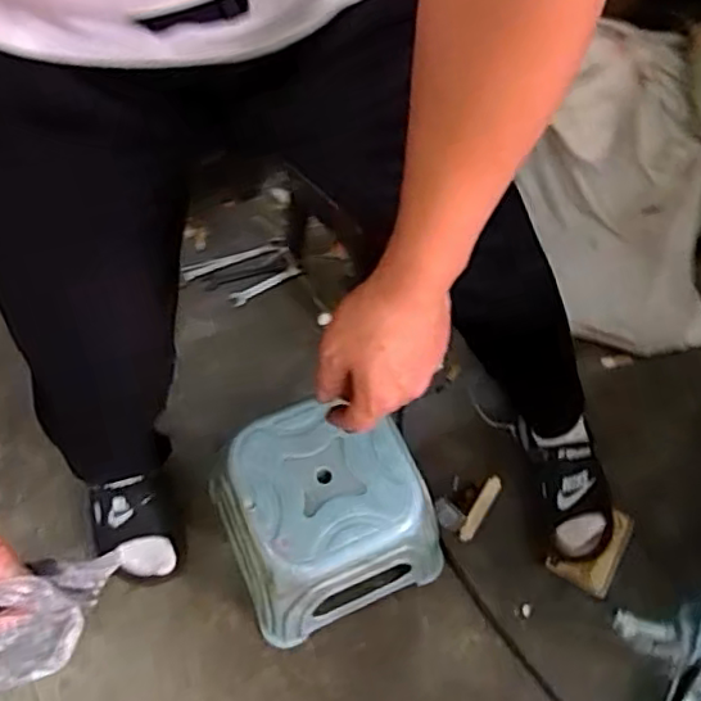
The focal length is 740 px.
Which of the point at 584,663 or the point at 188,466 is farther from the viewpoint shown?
the point at 188,466

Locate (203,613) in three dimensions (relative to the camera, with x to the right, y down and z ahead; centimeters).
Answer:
(-20.9, 37.3, 105.5)

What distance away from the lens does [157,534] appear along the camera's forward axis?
1.078m

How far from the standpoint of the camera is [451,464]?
1.181 metres

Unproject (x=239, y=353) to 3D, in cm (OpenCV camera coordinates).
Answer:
(-18.7, 0.5, 125.1)

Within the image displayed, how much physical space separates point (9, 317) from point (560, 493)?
0.780 metres

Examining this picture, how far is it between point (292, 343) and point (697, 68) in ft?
2.610

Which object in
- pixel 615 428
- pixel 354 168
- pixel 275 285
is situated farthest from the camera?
pixel 275 285

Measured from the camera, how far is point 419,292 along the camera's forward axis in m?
0.449

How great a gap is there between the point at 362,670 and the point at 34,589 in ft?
2.377

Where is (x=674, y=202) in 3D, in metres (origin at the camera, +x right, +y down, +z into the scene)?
(0.551, -0.252, 1.263)

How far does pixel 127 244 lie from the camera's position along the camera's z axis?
59.4 centimetres

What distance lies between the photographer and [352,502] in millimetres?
903

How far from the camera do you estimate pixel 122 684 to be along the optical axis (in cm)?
102.0

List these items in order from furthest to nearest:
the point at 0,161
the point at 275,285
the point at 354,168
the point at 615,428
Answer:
the point at 275,285, the point at 615,428, the point at 354,168, the point at 0,161

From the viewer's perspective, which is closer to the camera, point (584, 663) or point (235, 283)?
point (584, 663)

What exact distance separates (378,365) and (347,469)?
46.4cm

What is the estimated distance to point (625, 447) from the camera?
3.897ft

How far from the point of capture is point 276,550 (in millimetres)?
883

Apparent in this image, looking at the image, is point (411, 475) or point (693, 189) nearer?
point (411, 475)

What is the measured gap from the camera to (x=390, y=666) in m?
1.035

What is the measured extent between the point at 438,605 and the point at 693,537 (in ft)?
1.292

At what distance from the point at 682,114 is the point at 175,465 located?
100.4 cm
